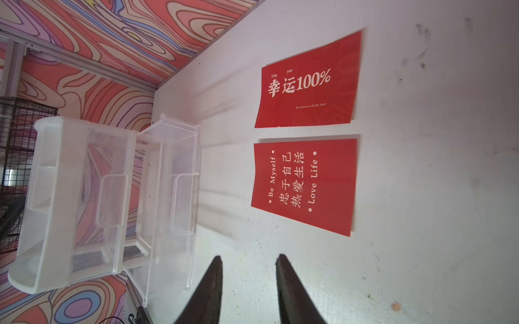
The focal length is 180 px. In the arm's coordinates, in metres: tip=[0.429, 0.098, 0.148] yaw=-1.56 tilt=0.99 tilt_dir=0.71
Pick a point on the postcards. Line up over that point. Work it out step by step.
Postcards: pixel (306, 179)
Where the gripper would land: (251, 265)
Gap right in the picture ≈ -0.036 m (as if seen from straight overhead; perspective puts the point's pixel right of the landing spot)
Gap up in the picture ≈ 0.060 m
Picture right, in the arm's axes = (cos(yaw), sin(yaw)) = (cos(-1.56), sin(-1.56)) = (0.011, -1.000)
Picture up, in the arm's axes = (-sin(yaw), cos(yaw)) = (1.000, 0.011)
Move = gap right × picture right + gap up × picture up = -0.036 × (0.011, -1.000) + 0.060 × (1.000, 0.011) = (0.060, 0.037) m
Target = tip + move = (0.429, 0.098) + (0.060, 0.037) = (0.489, 0.135) m
Length of the move = √(0.060² + 0.037²) = 0.070 m
Lined up to begin with (within 0.02 m)? 0.070 ≥ 0.02, so no
